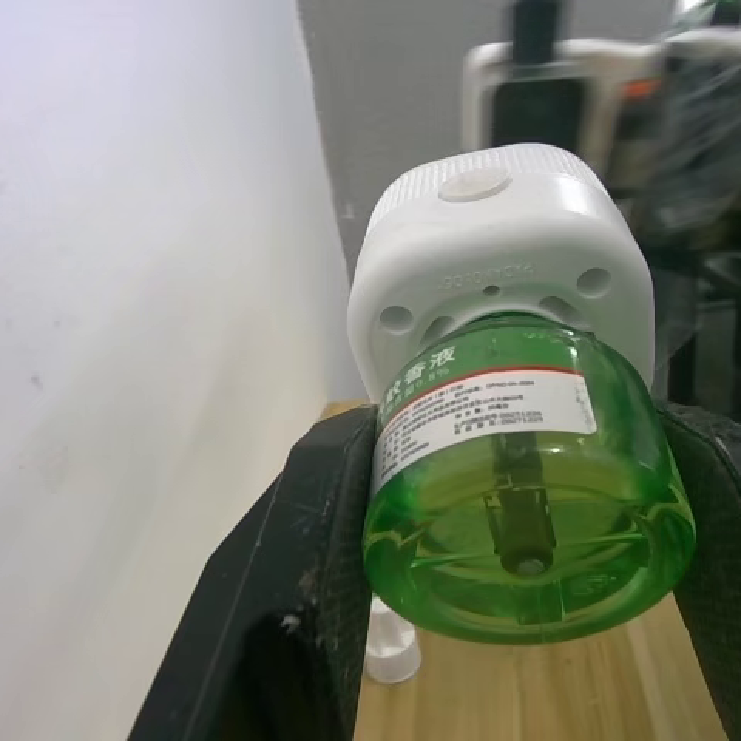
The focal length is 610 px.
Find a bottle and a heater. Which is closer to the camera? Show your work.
Bottle: at (525, 493), depth ≈ 6.7 cm
Heater: at (504, 257), depth ≈ 9.3 cm
Compare the depths: 6.7 < 9.3
Answer: bottle
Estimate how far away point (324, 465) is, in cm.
7.2
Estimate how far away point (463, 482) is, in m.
0.067
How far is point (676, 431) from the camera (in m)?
0.079
